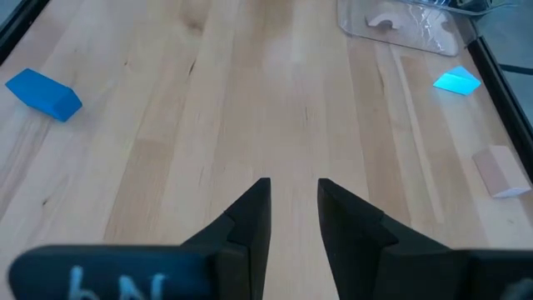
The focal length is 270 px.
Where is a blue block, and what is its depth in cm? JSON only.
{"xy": [45, 95], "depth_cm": 29.2}
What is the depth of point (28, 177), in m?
0.27
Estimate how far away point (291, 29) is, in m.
0.46
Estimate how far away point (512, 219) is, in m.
0.33
